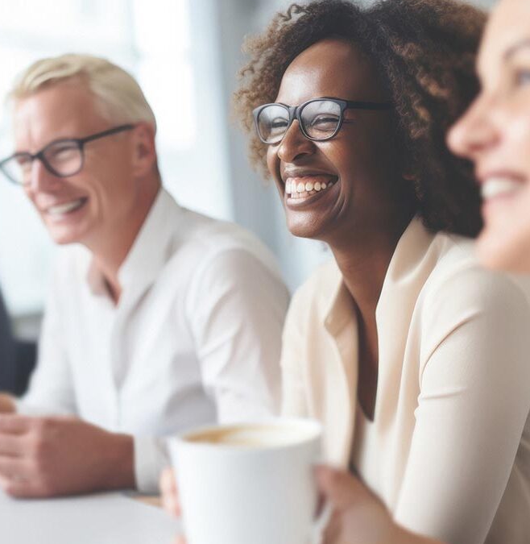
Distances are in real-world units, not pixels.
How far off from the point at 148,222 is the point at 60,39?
3.88m

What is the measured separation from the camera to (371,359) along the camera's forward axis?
50.0 inches

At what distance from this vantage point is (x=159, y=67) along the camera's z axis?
600cm

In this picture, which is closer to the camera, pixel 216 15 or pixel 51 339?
pixel 51 339

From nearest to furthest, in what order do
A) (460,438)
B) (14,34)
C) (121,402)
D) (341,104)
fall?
1. (460,438)
2. (341,104)
3. (121,402)
4. (14,34)

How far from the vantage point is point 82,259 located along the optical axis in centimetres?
204

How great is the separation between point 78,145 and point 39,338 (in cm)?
119

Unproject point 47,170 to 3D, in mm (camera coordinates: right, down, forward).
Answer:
(-465, -218, 1734)

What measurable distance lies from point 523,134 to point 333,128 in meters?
0.57

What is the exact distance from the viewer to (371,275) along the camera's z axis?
123 cm

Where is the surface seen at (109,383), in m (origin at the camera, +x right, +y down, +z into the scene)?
(-0.35, 0.25, 1.82)

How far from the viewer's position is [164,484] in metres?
0.76

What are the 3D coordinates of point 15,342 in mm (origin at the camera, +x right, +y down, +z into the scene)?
(-827, 235, 2694)

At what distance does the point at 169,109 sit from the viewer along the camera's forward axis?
6027 mm

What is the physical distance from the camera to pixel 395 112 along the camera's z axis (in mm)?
1118

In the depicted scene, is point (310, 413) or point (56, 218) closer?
point (310, 413)

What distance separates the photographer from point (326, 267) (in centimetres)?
140

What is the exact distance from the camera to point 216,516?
0.61 m

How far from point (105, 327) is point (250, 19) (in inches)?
208

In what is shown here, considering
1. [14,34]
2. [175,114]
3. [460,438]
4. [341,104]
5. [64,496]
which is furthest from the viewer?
[175,114]

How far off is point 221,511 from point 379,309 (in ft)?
1.79

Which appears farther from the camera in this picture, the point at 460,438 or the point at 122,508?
the point at 122,508

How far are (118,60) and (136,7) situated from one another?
0.44 m
